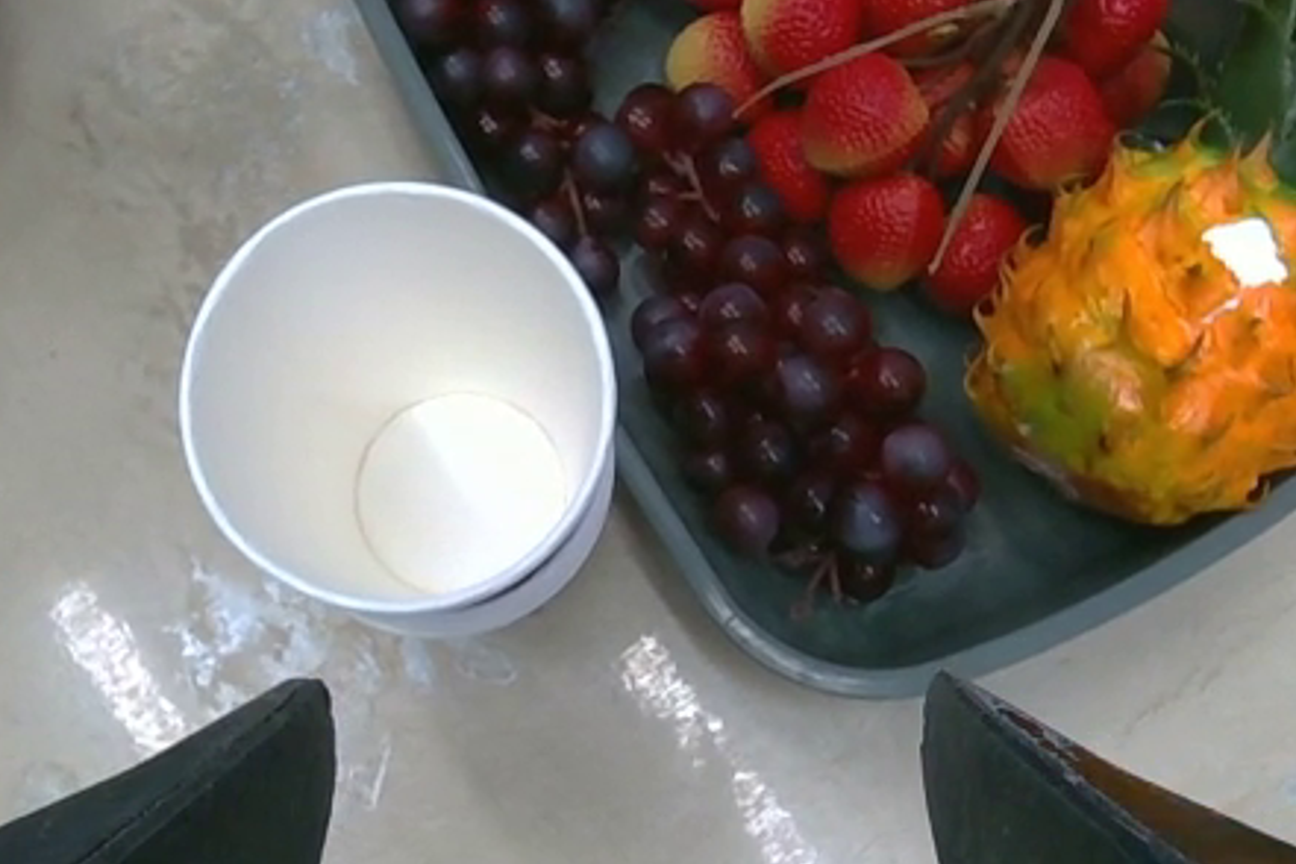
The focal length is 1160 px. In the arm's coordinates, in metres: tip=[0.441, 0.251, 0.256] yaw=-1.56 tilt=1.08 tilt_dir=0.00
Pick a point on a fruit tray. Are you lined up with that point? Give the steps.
Fruit tray: pixel (1047, 568)
Going straight down, the gripper lands at: (619, 764)
Offset right in the image: about 0.143 m
Offset up in the image: about 0.064 m
Image right, in the arm's axes = (cos(yaw), sin(yaw)) = (cos(-1.56), sin(-1.56)) = (0.011, -1.000)
Image up, in the arm's axes = (-sin(yaw), cos(yaw)) = (1.000, 0.011)
Move = offset right * image right + offset up * image up = 0.143 * (0.011, -1.000) + 0.064 * (1.000, 0.011) = (0.066, -0.142) m
New position = tip + move = (0.441, 0.251) + (0.066, -0.142) = (0.507, 0.109) m
Distance to move = sqrt(0.066^2 + (-0.142)^2) = 0.157 m
Lined up (within 0.02 m)? 0.157 >= 0.02, so no
